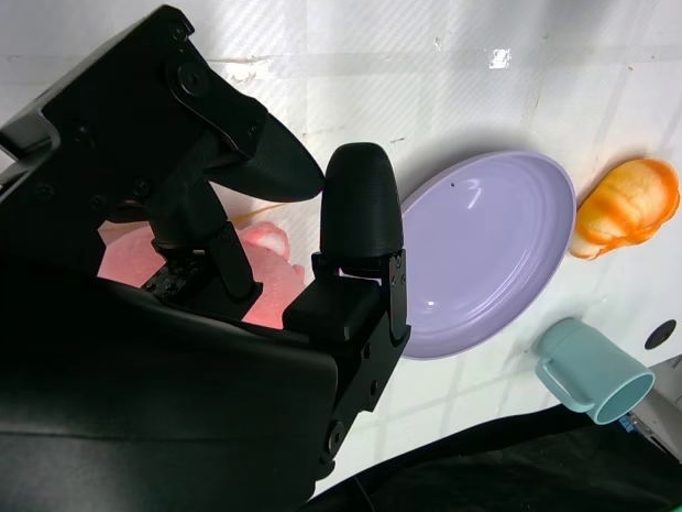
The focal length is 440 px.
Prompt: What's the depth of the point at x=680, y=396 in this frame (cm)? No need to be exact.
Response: 176 cm, roughly.

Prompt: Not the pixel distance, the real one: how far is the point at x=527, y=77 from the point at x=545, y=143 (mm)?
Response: It comes to 60 mm.

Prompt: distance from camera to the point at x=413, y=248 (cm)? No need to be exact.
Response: Approximately 34 cm.

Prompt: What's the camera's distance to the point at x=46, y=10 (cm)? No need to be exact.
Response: Roughly 19 cm.

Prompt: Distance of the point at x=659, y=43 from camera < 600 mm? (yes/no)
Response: yes

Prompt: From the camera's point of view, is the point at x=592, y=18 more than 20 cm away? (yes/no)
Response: yes

